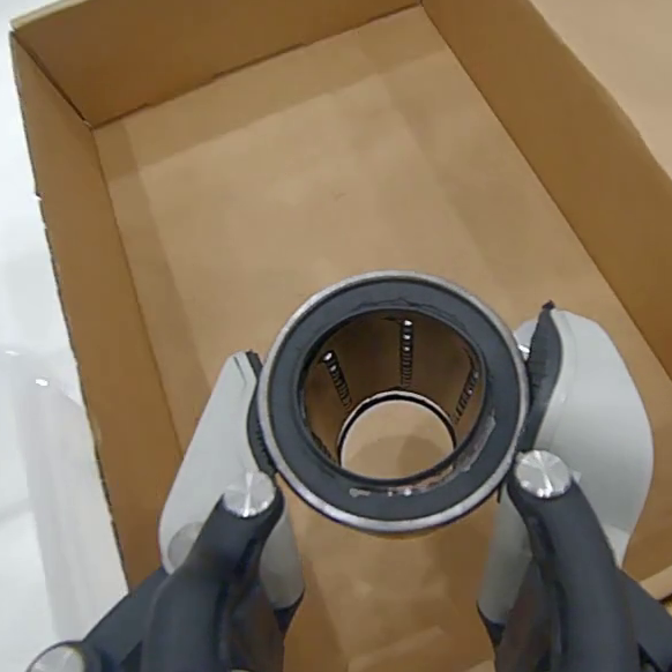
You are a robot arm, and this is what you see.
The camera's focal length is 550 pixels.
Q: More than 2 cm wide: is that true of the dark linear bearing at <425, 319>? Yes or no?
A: Yes.
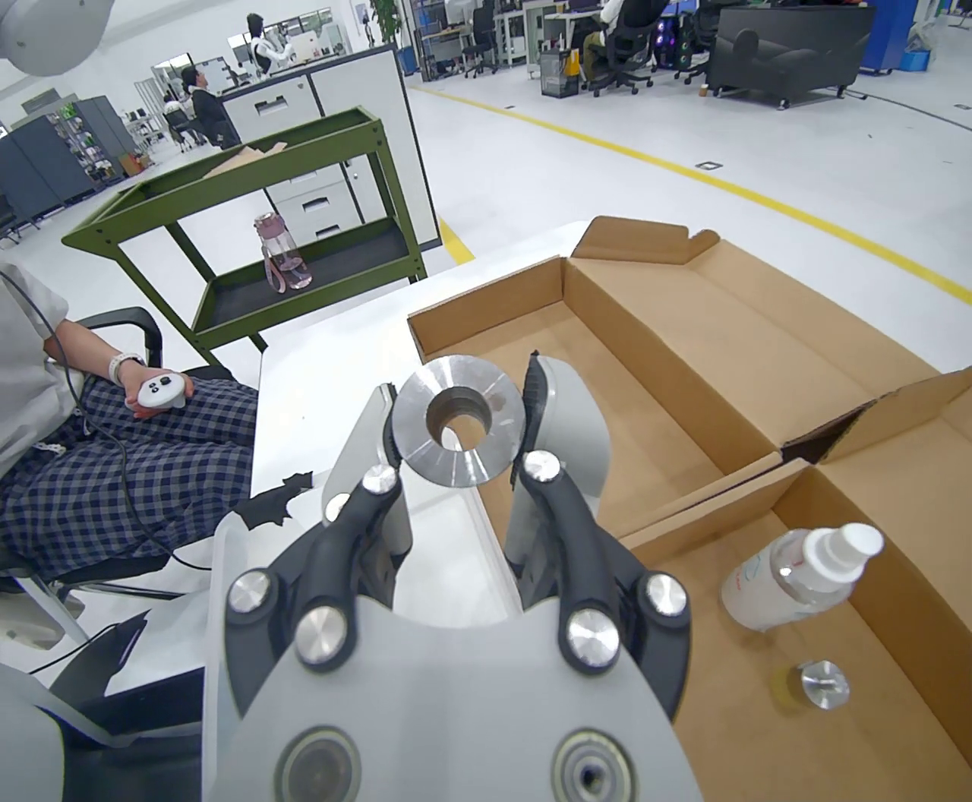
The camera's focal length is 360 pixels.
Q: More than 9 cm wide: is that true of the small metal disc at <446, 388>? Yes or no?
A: No.
